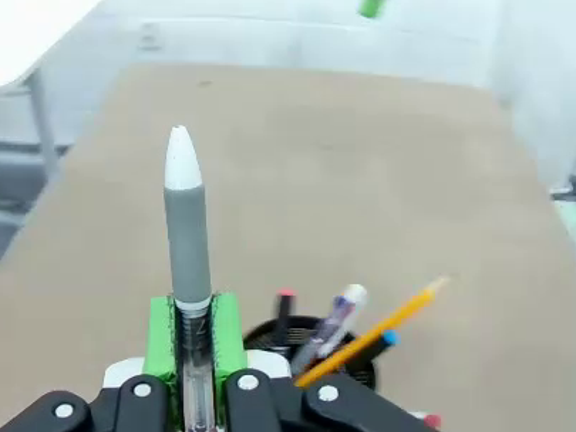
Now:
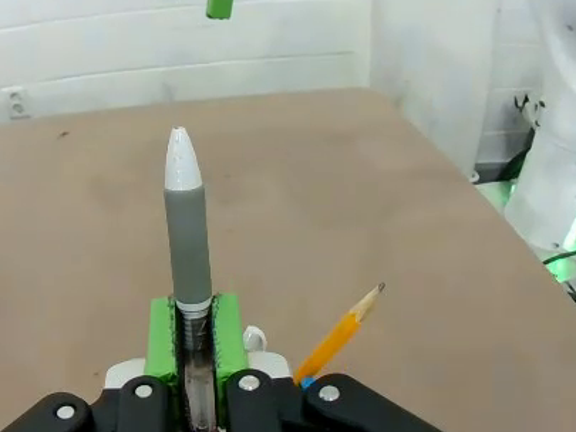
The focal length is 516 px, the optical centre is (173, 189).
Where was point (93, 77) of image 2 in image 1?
[225, 22]
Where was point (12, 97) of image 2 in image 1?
[146, 28]
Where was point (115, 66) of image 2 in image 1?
[248, 14]
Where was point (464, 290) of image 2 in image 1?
[519, 296]
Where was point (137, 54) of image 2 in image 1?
[270, 7]
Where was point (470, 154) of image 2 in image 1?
[567, 164]
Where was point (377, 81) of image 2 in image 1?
[495, 74]
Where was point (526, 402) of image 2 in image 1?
[542, 403]
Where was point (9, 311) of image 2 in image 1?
[142, 237]
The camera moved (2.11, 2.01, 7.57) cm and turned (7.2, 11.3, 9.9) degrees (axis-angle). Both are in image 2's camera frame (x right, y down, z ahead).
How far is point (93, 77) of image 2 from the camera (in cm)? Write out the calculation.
Same point in image 1: (225, 22)
Lens distortion: too large to triangulate
Depth by eye ≈ 159.1 cm
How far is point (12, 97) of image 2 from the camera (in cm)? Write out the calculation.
Same point in image 1: (146, 28)
Lens distortion: too large to triangulate
Depth by eye ≈ 161.7 cm
